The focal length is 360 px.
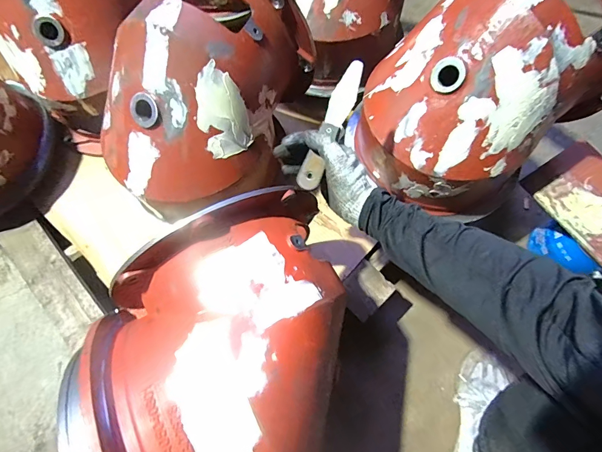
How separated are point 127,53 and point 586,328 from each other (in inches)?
24.93

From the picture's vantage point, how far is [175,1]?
50.5 centimetres

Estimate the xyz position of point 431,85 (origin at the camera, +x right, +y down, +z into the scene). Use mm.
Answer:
(200, -216, 548)

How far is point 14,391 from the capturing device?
0.759 meters

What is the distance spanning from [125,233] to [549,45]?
2.567 feet

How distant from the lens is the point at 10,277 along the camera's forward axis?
84.5 cm

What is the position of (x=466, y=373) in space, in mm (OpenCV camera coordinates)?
(325, 290, 704)

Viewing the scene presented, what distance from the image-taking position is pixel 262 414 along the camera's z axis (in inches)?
14.14

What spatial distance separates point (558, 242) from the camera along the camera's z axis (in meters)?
0.706

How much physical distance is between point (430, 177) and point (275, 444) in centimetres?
44.4

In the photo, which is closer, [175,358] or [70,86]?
[175,358]

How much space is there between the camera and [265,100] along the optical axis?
58.8cm

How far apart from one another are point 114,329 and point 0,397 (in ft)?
1.804

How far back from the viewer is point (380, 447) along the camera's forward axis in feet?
2.286

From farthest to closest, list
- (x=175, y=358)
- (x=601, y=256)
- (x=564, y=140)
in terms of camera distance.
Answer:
1. (x=564, y=140)
2. (x=601, y=256)
3. (x=175, y=358)

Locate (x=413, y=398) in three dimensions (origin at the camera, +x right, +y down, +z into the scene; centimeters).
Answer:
(23.3, 35.5, 73.8)

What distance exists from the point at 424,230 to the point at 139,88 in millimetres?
452

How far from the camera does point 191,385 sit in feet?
1.203

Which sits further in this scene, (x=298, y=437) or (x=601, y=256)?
(x=601, y=256)

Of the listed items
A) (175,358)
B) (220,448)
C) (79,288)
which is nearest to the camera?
(220,448)

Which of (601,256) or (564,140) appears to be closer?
(601,256)

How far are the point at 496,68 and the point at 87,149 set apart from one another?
842mm

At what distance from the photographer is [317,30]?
688 millimetres
